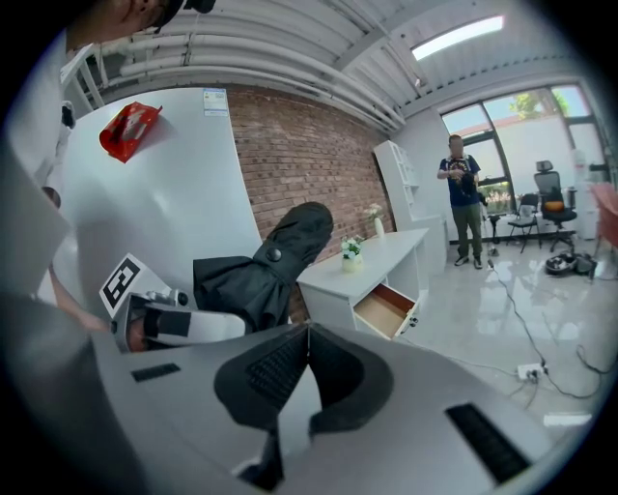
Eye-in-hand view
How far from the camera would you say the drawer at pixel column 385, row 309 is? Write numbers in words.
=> Twenty-nine inches.
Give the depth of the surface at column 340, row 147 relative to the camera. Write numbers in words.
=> Fifty-eight inches.
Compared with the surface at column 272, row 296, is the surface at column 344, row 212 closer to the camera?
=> No.
